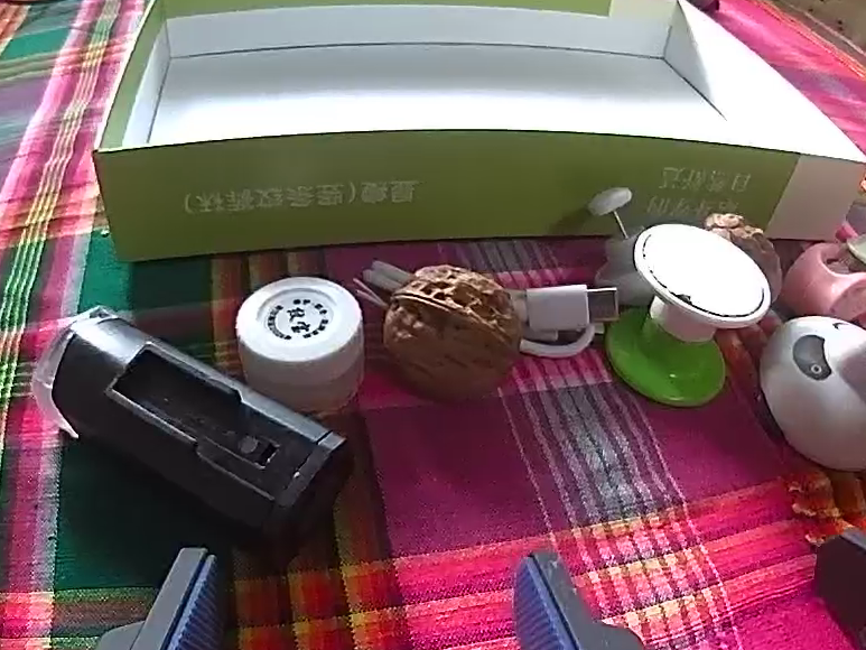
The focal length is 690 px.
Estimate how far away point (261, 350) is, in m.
0.137
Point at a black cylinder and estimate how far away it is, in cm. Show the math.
Position in the image: (199, 421)
Opposite edges: (161, 478), (218, 371)
Apparent span = √((218 − 161)² + (478 − 371)²) = 121 px
Real span ≈ 2.3 cm
Distance from the camera = focal length × real span ÷ apparent span = 690 × 2.3 ÷ 121 = 13.1 cm
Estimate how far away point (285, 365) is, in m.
0.136
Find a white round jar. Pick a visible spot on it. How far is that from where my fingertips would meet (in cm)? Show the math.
Where the fingertips would meet: at (367, 572), depth ≈ 13.1 cm
White round jar: at (300, 342), depth ≈ 13.9 cm
Forward = object depth − fingertip depth = 13.9 − 13.1 = 0.8 cm
Right of the fingertips ≈ -1.3 cm
Down from the fingertips ≈ -4.5 cm
Total distance = √(forward² + right² + down²) = √(0.8² + (-1.3)² + (-4.5)²) = 4.8 cm
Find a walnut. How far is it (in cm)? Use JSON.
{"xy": [447, 347], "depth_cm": 14.1}
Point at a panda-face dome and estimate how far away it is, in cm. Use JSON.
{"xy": [836, 389], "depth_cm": 14.0}
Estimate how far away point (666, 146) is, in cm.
16.8
